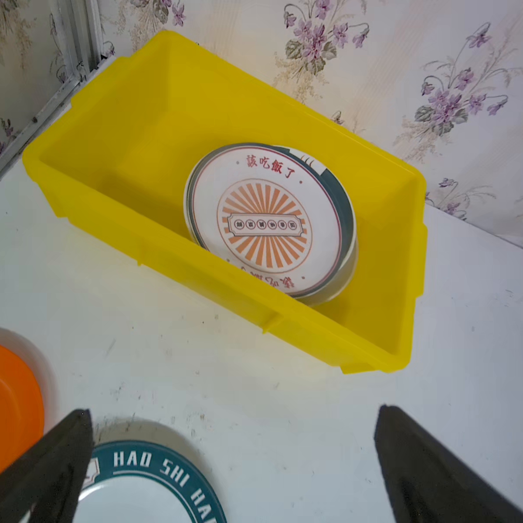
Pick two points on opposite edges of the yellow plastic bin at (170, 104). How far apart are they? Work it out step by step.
Physical size ≈ 37.1 cm
Edge pixels: (72, 99), (418, 296)
Size in pixels = sqrt((418 - 72)^2 + (296 - 99)^2) = 398 px
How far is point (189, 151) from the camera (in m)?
0.402
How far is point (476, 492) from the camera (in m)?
0.061
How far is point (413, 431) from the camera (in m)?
0.080
